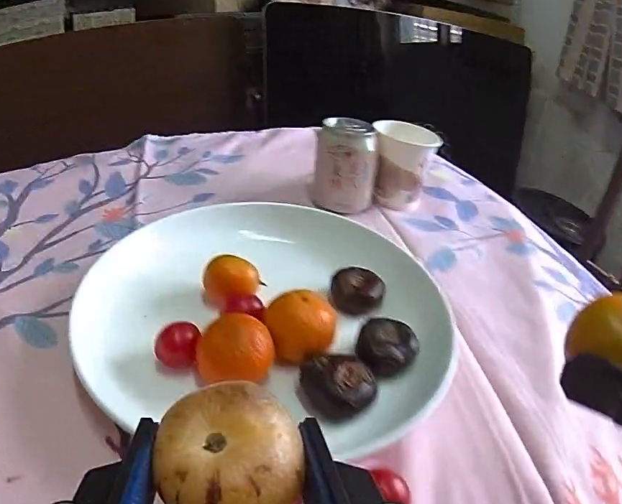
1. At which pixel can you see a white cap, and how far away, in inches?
No white cap visible.
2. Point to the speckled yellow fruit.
(228,457)
